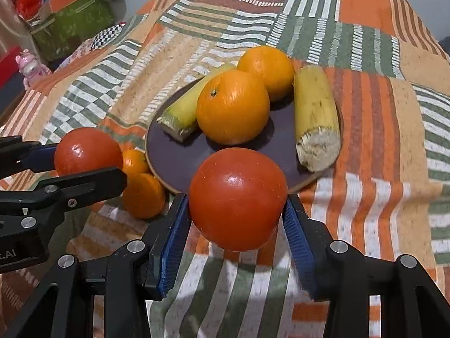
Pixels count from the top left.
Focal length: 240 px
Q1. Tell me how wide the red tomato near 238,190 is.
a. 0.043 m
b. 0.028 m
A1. a. 0.043 m

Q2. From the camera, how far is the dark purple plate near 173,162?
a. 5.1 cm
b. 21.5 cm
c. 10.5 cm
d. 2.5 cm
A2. b. 21.5 cm

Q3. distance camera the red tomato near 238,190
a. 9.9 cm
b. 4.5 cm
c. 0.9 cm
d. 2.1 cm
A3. a. 9.9 cm

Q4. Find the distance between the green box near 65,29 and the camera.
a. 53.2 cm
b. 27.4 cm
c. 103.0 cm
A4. c. 103.0 cm

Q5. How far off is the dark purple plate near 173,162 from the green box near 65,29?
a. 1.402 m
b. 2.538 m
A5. a. 1.402 m

